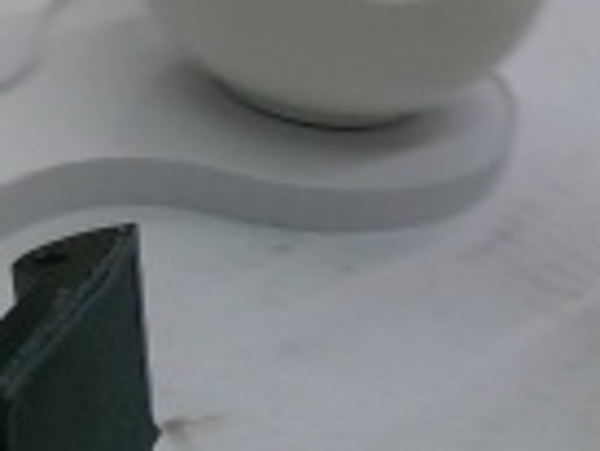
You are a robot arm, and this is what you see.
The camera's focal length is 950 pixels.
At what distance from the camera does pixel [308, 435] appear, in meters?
0.22 meters.
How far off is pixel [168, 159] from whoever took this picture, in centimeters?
28 centimeters.
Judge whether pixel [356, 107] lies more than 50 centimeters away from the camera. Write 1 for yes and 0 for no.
0
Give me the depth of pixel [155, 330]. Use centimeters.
24 centimeters.
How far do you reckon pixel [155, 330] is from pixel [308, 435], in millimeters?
48 millimeters.
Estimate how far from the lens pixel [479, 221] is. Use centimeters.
30 centimeters.
